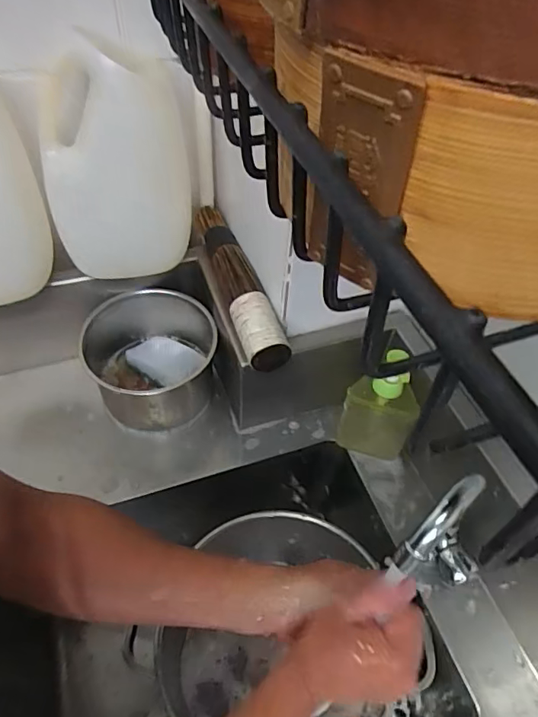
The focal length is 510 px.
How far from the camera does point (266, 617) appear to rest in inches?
17.26

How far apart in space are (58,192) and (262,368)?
1.070 ft

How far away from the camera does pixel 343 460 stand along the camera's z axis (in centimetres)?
72.1

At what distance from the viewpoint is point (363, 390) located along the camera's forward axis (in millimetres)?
626

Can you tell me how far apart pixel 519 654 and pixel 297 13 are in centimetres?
64.8

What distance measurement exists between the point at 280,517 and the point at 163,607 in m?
0.23

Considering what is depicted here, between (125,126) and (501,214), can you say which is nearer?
(501,214)

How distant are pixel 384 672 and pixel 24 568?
28.2 cm

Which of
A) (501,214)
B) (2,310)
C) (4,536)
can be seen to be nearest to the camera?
(501,214)

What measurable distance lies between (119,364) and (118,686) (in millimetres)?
469

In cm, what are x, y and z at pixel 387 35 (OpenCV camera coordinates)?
(2.4, -6.4, 10.1)

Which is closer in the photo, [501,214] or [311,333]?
[501,214]

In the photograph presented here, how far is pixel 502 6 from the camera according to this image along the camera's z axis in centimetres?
9.0

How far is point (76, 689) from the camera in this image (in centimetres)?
75.7

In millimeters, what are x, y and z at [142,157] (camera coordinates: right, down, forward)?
(-149, -236, 596)

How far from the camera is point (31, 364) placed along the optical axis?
0.76 m

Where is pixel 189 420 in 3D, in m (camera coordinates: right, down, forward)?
(-0.113, 0.088, 0.719)

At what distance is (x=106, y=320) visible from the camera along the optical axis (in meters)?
0.73

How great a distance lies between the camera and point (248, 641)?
672 mm

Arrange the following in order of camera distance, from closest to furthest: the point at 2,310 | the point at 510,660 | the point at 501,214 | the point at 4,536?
the point at 501,214, the point at 4,536, the point at 510,660, the point at 2,310

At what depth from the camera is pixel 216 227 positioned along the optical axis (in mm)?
714

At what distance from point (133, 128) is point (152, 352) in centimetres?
30.5
